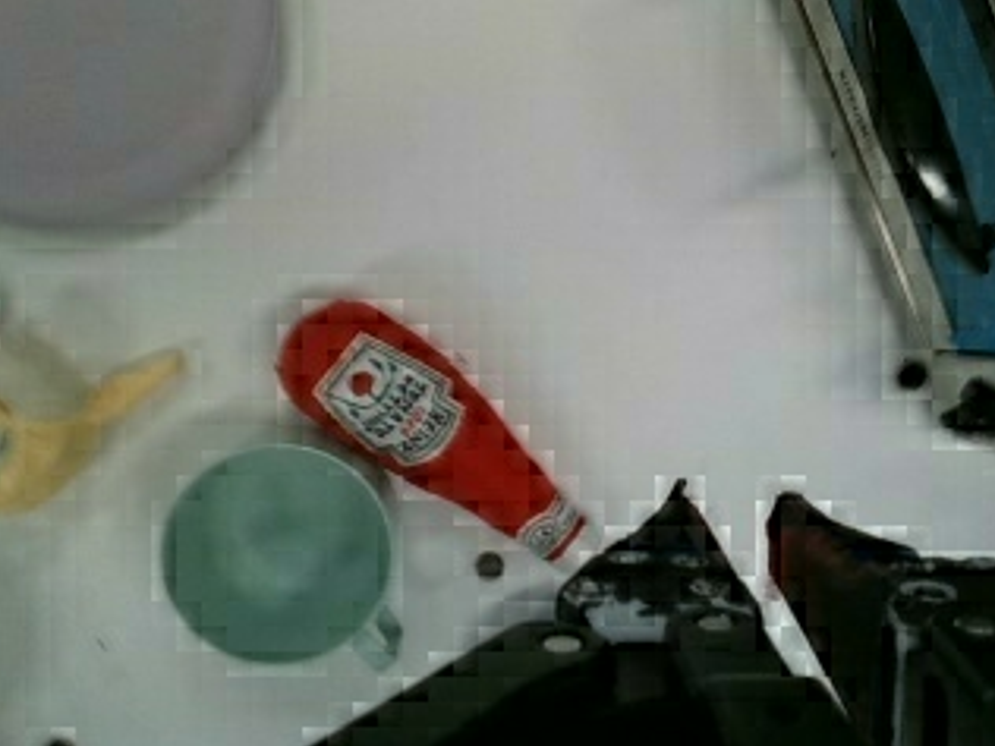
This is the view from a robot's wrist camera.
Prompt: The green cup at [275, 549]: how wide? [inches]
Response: The green cup at [275, 549]: about 4.1 in.

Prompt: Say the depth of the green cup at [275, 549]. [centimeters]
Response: Roughly 46.2 cm from the viewpoint.

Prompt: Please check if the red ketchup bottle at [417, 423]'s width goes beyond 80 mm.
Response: no

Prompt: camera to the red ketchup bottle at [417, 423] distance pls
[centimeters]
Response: Estimated at 44.3 cm.

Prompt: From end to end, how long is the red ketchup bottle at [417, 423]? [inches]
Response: Maybe 6.5 in.

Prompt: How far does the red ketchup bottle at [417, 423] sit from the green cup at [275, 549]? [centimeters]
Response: I get 9.5 cm.

